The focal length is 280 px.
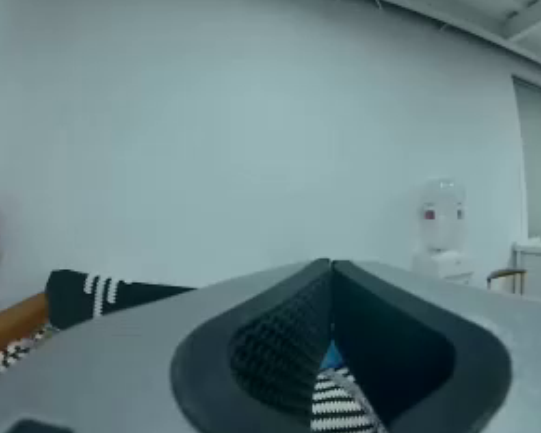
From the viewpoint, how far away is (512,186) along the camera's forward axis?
1.883 meters

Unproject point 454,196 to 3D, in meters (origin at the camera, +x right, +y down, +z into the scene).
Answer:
(1.108, -0.067, 1.505)

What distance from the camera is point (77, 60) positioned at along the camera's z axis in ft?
4.407

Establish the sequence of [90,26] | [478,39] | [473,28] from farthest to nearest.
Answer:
1. [478,39]
2. [473,28]
3. [90,26]

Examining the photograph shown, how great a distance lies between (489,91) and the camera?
1.798 m

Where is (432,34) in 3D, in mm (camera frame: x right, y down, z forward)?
(1292, -1410, 1673)

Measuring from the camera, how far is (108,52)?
1.368 m

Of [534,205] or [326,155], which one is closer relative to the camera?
[326,155]

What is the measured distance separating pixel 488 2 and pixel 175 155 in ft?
8.726

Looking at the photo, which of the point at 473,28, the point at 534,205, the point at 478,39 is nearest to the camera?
the point at 473,28

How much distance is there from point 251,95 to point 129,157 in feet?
2.477

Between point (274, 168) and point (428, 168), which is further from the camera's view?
point (428, 168)

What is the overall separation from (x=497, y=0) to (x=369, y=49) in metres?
1.317

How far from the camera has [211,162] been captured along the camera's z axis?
151.3 centimetres

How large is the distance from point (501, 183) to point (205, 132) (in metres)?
2.289

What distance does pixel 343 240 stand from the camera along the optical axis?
1.662 meters

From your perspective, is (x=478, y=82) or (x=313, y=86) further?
(x=478, y=82)

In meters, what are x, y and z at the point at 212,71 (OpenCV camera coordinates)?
(-0.359, -0.806, 1.469)

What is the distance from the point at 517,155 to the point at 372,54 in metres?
1.667

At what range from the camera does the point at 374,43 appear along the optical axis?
1.602m

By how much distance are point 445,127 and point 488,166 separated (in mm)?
542

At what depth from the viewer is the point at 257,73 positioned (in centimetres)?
150.5

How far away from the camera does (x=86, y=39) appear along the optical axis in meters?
1.336
